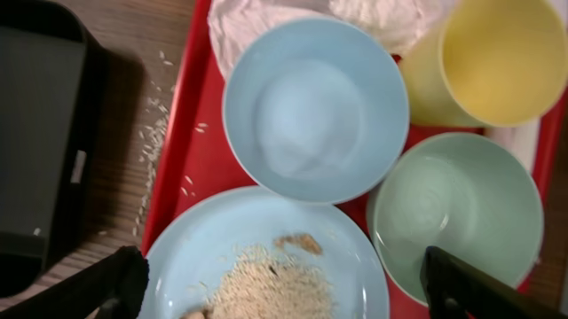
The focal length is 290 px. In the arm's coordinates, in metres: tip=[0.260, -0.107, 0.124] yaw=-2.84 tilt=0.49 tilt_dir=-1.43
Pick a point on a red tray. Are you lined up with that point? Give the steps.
Red tray: pixel (198, 158)
Where the gripper would land: (268, 208)
Offset right in the image: about -0.054 m
Offset up in the image: about 0.039 m
Image right, in the arm's axes = (cos(yaw), sin(yaw)) = (cos(-2.84), sin(-2.84)) = (-0.955, -0.297)
Image up, in the arm's axes = (-sin(yaw), cos(yaw)) = (0.297, -0.955)
Move = offset right * image right + offset up * image up = -0.054 * (-0.955, -0.297) + 0.039 * (0.297, -0.955) = (0.063, -0.021) m
Target = tip + move = (0.260, -0.107) + (0.063, -0.021) = (0.323, -0.128) m
Length of the move = sqrt(0.063^2 + (-0.021)^2) = 0.066 m
Lined up (within 0.02 m)? 0.066 >= 0.02, so no
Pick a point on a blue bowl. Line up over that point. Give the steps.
Blue bowl: pixel (316, 100)
Where the gripper would land: (268, 208)
Offset right in the image: about 0.037 m
Offset up in the image: about 0.085 m
Image right, in the arm's axes = (cos(yaw), sin(yaw)) = (cos(-2.84), sin(-2.84)) = (-0.955, -0.297)
Image up, in the arm's axes = (-sin(yaw), cos(yaw)) = (0.297, -0.955)
Move = offset right * image right + offset up * image up = 0.037 * (-0.955, -0.297) + 0.085 * (0.297, -0.955) = (-0.010, -0.092) m
Target = tip + move = (0.260, -0.107) + (-0.010, -0.092) = (0.250, -0.199) m
Length of the move = sqrt((-0.010)^2 + (-0.092)^2) = 0.093 m
Already lined up (within 0.02 m)? 0.093 >= 0.02, so no
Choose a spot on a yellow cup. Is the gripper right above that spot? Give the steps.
Yellow cup: pixel (484, 67)
Where the gripper would land: (268, 208)
Offset right in the image: about 0.152 m
Offset up in the image: about 0.104 m
Image right, in the arm's axes = (cos(yaw), sin(yaw)) = (cos(-2.84), sin(-2.84)) = (-0.955, -0.297)
Image up, in the arm's axes = (-sin(yaw), cos(yaw)) = (0.297, -0.955)
Move = offset right * image right + offset up * image up = 0.152 * (-0.955, -0.297) + 0.104 * (0.297, -0.955) = (-0.114, -0.144) m
Target = tip + move = (0.260, -0.107) + (-0.114, -0.144) = (0.146, -0.251) m
Length of the move = sqrt((-0.114)^2 + (-0.144)^2) = 0.184 m
Lined up (within 0.02 m)? 0.184 >= 0.02, so no
